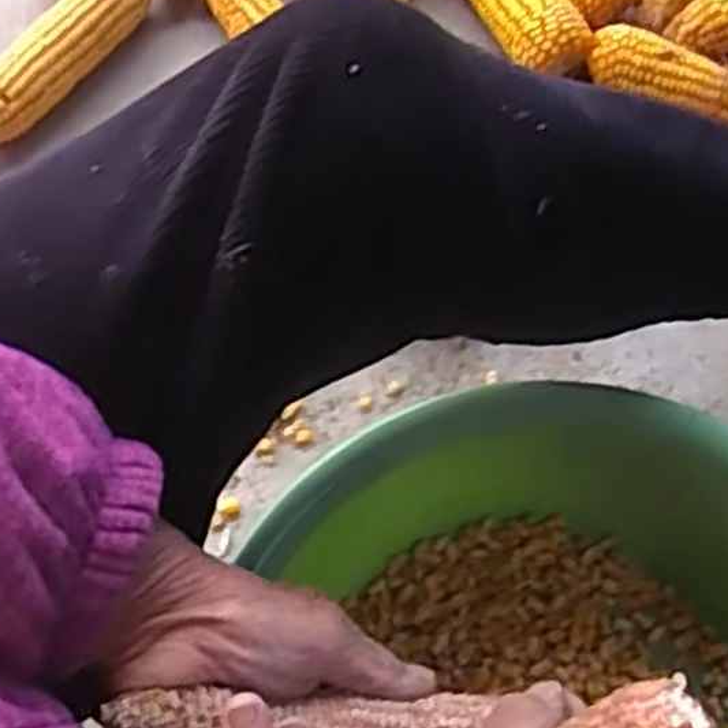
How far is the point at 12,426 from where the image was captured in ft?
1.111

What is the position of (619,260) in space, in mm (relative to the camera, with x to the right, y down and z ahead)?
(120, -49, 506)

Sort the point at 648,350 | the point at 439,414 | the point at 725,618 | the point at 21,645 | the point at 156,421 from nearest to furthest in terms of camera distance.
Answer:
the point at 21,645, the point at 156,421, the point at 439,414, the point at 725,618, the point at 648,350

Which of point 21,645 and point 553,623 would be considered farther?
point 553,623

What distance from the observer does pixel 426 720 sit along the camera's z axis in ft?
1.358

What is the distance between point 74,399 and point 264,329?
74 millimetres

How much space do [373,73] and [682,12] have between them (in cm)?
45.0

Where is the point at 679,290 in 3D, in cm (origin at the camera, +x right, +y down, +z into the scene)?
(16.1, -3.8, 54.9)

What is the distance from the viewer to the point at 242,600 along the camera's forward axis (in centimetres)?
38.6

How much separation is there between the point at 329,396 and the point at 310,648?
30.7cm

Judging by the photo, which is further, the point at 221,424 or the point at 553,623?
the point at 553,623

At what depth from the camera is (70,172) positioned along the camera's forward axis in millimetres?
384

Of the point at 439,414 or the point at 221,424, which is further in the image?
the point at 439,414

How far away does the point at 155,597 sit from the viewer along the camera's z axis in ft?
1.253

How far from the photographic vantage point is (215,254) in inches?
14.29

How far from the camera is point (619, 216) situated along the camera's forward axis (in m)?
0.482

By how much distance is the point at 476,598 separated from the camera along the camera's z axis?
623 mm

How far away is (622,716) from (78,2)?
0.594 metres

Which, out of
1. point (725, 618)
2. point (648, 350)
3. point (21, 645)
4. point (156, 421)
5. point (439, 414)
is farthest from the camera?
point (648, 350)

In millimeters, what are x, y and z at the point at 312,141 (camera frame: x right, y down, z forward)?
(-18, -75, 364)

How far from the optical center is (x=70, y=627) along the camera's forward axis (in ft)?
1.172

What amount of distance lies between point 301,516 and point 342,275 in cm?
17.2

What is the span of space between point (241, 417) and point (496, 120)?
15.1cm
